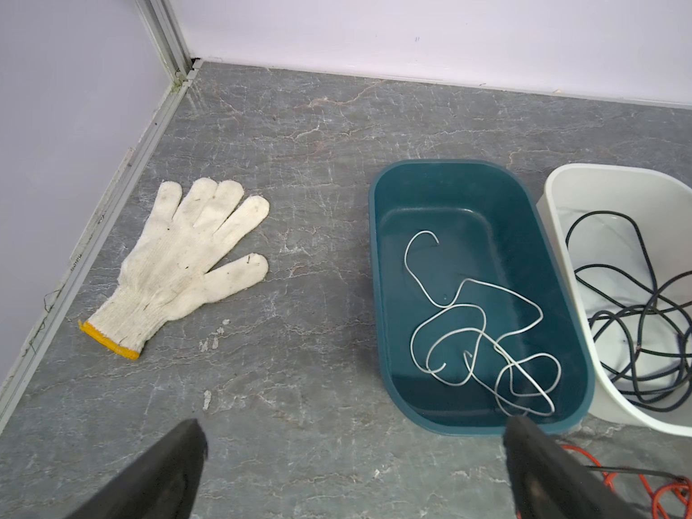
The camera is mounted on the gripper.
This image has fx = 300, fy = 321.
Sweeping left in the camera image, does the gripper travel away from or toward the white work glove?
toward
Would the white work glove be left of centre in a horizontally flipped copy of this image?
no
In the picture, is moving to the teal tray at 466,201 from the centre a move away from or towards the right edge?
towards
